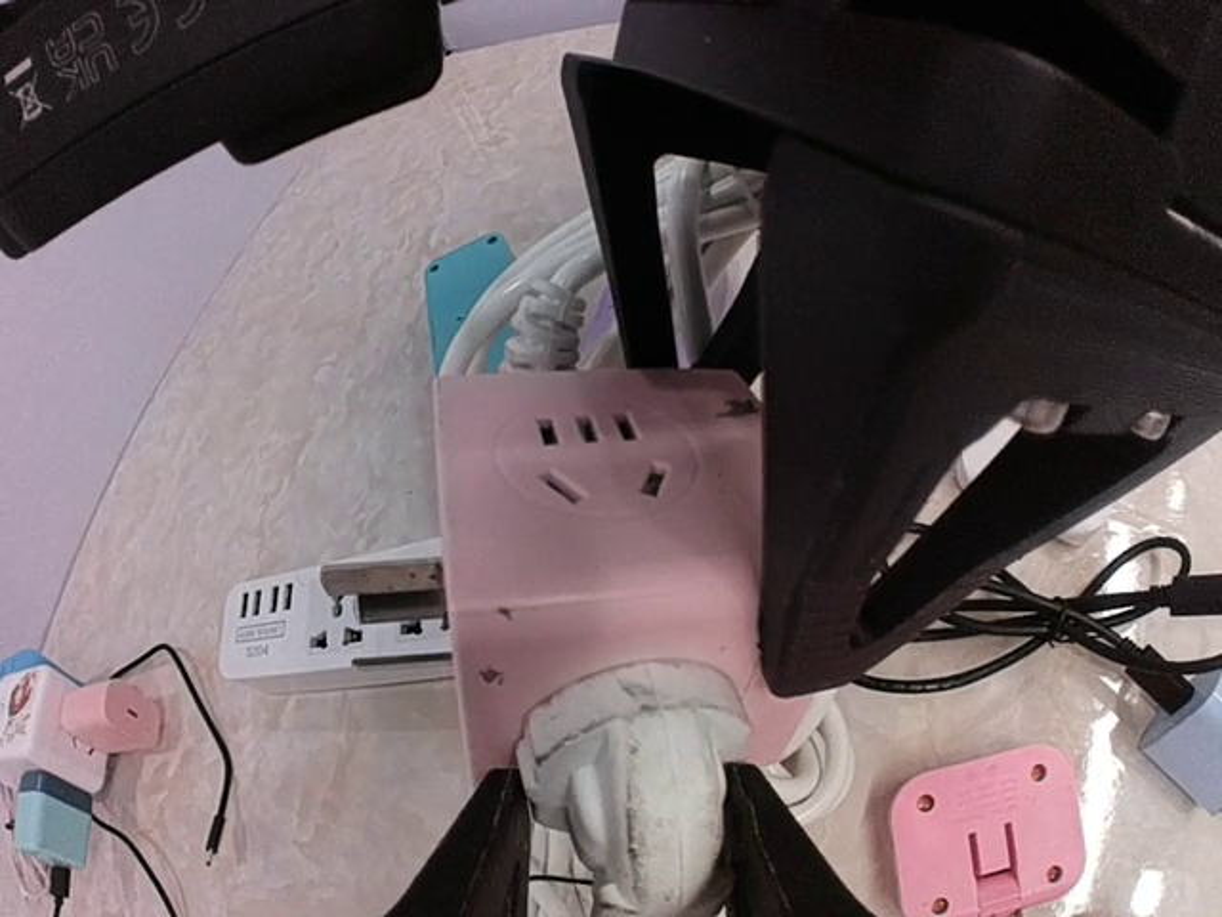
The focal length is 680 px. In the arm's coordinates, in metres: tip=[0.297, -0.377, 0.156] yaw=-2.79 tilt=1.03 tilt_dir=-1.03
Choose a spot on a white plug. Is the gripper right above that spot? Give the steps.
White plug: at (631, 774)
Where the gripper would land: (621, 793)
Gap right in the image ~ 0.007 m
Gap up in the image ~ 0.002 m
Image right, in the arm's axes = (cos(yaw), sin(yaw)) = (cos(-2.79), sin(-2.79)) = (-0.939, -0.344)
Image up, in the arm's axes = (-sin(yaw), cos(yaw)) = (0.344, -0.939)
Move = gap right * image right + gap up * image up = 0.007 * (-0.939, -0.344) + 0.002 * (0.344, -0.939) = (-0.006, -0.004) m
Goal = tip + move = (0.297, -0.377) + (-0.006, -0.004) = (0.291, -0.381) m
Distance to move = sqrt((-0.006)**2 + (-0.004)**2) = 0.007 m
Lined up (within 0.02 m)? 0.007 < 0.02, so yes
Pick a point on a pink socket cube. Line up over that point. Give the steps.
Pink socket cube: at (592, 535)
Where the gripper would land: (621, 793)
Gap right in the image ~ 0.006 m (as if seen from straight overhead; perspective puts the point's pixel left of the landing spot)
Gap up in the image ~ 0.030 m
Image right, in the arm's axes = (cos(yaw), sin(yaw)) = (cos(-2.79), sin(-2.79)) = (-0.939, -0.344)
Image up, in the arm's axes = (-sin(yaw), cos(yaw)) = (0.344, -0.939)
Move = gap right * image right + gap up * image up = 0.006 * (-0.939, -0.344) + 0.030 * (0.344, -0.939) = (0.005, -0.030) m
Goal = tip + move = (0.297, -0.377) + (0.005, -0.030) = (0.302, -0.407) m
Distance to move = sqrt(0.005**2 + (-0.030)**2) = 0.030 m
Lined up before the move (within 0.02 m)? 0.030 >= 0.02, so no
